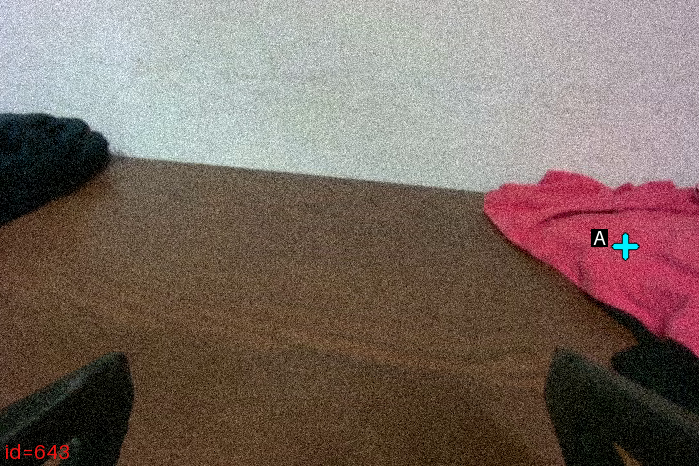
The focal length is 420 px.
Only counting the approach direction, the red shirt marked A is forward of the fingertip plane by 31.4 cm.
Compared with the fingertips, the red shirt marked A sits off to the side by 29.7 cm right.
